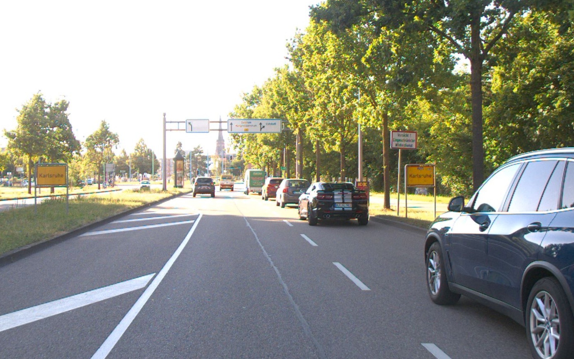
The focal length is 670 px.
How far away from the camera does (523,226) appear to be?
20.6 feet

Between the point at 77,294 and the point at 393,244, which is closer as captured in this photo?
the point at 77,294

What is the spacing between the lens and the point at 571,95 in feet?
89.5

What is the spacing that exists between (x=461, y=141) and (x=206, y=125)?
24.4m

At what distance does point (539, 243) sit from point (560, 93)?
24.2 meters

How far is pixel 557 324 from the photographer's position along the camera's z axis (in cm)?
545

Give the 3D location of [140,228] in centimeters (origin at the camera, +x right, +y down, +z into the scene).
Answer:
(-429, 138, 1949)

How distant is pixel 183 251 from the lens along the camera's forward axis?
1372 cm

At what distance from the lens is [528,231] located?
236 inches

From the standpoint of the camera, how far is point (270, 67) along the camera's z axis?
56781mm

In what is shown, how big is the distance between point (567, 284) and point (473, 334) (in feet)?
5.57

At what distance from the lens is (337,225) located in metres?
21.0

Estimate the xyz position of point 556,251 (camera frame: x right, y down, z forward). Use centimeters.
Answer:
(215, 55, 549)

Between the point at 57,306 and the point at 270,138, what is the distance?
57.3 metres

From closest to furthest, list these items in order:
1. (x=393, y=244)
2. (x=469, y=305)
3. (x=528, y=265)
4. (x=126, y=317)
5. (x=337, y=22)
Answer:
1. (x=528, y=265)
2. (x=126, y=317)
3. (x=469, y=305)
4. (x=393, y=244)
5. (x=337, y=22)

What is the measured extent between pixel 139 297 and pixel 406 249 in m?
7.44

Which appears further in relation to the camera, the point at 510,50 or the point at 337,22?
the point at 510,50

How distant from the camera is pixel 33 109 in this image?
6470 cm

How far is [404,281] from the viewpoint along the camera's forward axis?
10.1 m

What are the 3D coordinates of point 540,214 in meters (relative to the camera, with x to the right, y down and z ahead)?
(2.21, 0.29, 5.99)

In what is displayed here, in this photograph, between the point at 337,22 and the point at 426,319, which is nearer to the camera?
the point at 426,319

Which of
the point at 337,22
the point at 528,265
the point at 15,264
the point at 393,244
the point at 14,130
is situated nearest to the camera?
the point at 528,265

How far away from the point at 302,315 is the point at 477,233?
2.08 metres
